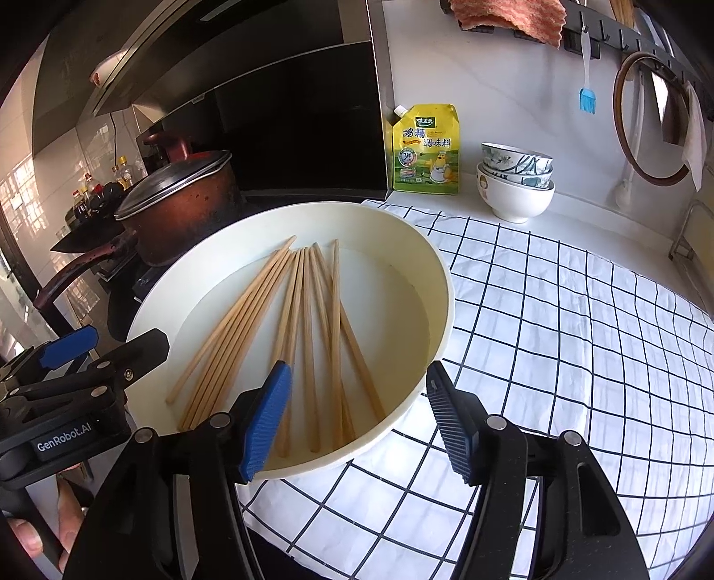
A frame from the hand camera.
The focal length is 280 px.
<question>Report the point-to-point distance between the checked cloth near (557, 321) and the surface at (549, 406). Give it in m. A rough figure will do.</question>
<answer>0.10 metres.</answer>
<question>I'd like the distance from the camera to the checked cloth near (557, 321). Give it in m. A rough figure will do.</question>
<answer>0.24 metres.</answer>
<question>what is distance of the surface at (549, 406) to the camera
Give it in m. A rough figure will do.</question>
<answer>0.18 metres.</answer>
<question>How far would I have to move to get from the surface at (197, 433) to the surface at (361, 511) in a straight line (m)? A rough figure will do.</question>
<answer>0.14 metres.</answer>
<question>Compare the surface at (361, 511) with the surface at (240, 85): which one is closer to the camera?</question>
<answer>The surface at (361, 511).</answer>
